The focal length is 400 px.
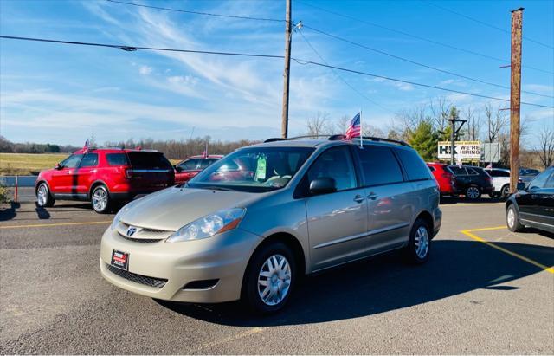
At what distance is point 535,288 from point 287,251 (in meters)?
3.52

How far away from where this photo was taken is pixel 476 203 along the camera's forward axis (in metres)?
17.1

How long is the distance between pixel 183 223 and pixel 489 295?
145 inches

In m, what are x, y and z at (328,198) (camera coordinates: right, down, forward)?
(0.58, 0.23, 4.49)

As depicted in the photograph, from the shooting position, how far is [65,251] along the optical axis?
6336mm

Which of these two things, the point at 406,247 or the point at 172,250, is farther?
the point at 406,247

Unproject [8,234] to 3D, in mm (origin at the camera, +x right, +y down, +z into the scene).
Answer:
(-5066, 1060, 7582)

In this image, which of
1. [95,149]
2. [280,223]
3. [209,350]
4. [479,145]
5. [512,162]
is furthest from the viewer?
[479,145]

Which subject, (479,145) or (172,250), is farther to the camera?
(479,145)

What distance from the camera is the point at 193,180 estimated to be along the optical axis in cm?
503

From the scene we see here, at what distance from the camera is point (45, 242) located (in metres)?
6.92

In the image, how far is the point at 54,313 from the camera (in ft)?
12.6

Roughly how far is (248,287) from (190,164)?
1309 centimetres

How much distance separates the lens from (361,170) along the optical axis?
202 inches

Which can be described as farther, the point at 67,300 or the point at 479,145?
the point at 479,145

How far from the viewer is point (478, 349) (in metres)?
3.38

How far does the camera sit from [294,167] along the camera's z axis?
453cm

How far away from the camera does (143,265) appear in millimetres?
3545

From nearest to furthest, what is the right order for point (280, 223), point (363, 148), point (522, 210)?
point (280, 223) → point (363, 148) → point (522, 210)

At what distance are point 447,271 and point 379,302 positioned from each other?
195cm

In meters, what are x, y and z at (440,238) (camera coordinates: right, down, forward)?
(3.41, 1.26, 8.40)

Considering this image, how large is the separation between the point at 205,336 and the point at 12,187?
2269 centimetres

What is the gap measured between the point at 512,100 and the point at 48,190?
18.8 m
